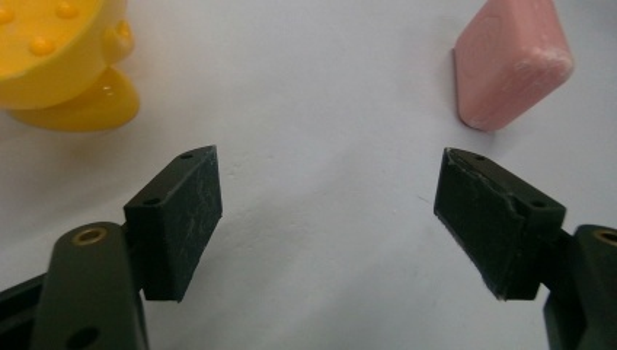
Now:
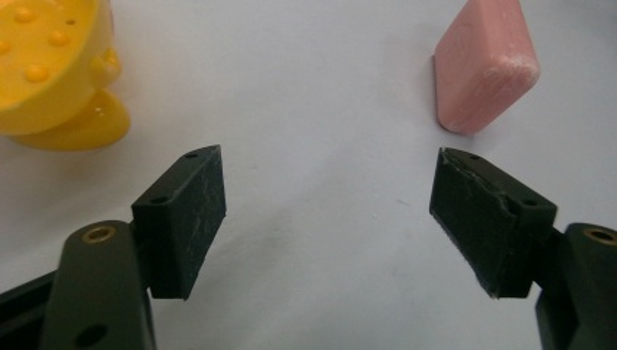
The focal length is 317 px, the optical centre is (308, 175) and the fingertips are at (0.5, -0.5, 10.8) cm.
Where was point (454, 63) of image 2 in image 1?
[479, 56]
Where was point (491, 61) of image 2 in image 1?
[522, 54]
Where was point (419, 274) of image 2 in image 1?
[438, 273]
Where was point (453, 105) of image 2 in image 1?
[476, 100]
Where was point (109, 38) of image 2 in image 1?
[123, 10]
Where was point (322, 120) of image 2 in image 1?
[340, 110]
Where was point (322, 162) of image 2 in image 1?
[340, 154]
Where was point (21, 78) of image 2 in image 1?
[24, 49]
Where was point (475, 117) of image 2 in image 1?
[500, 112]
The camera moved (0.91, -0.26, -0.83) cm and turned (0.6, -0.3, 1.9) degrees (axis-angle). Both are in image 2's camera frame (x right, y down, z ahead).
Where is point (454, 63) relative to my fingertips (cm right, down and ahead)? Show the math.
Match in image 1: (479, 56)
Lens distortion: small
Without the rotation = (479, 56) rotated by (-0.6, 0.3, -1.9) degrees = (476, 54)
Shift in x = 476 − 454 = 22 px
Pixels from centre = 476 − 308 = 168 px
Depth = (focal length × move right − pixels from centre × move ahead) ÷ shift = (317 × 0.91 − 168 × (-0.83)) ÷ 22 = (288.47 − (-139.44)) ÷ 22 = 427.91 ÷ 22 = 19.5 cm
Right of the camera = (x − centre x) × depth ÷ focal length = (454 − 308) × 19.5 ÷ 317 = 9.0 cm
Down from the camera = (y − centre y) × depth ÷ focal length = (63 − 175) × 19.5 ÷ 317 = -6.9 cm
Offset = (right, down, depth) − fingertips = (9.0, -6.9, 19.5) − (0.5, -0.5, 10.8) = (8.5, -6.4, 8.7) cm
Between the fingers? no
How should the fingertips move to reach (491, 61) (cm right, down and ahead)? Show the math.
Match in image 1: (522, 54)
Lens distortion: small
Without the rotation = (522, 54) rotated by (-0.6, 0.3, -1.9) degrees = (519, 50)
Shift in x = 519 − 491 = 28 px
Pixels from centre = 519 − 308 = 211 px
Depth = (focal length × move right − pixels from centre × move ahead) ÷ shift = (317 × 0.91 − 211 × (-0.83)) ÷ 28 = (288.47 − (-175.13)) ÷ 28 = 463.6 ÷ 28 = 16.6 cm
Right of the camera = (x − centre x) × depth ÷ focal length = (491 − 308) × 16.6 ÷ 317 = 9.6 cm
Down from the camera = (y − centre y) × depth ÷ focal length = (61 − 175) × 16.6 ÷ 317 = -6.0 cm
Offset = (right, down, depth) − fingertips = (9.6, -6.0, 16.6) − (0.5, -0.5, 10.8) = (9.1, -5.5, 5.8) cm
Between the fingers? no
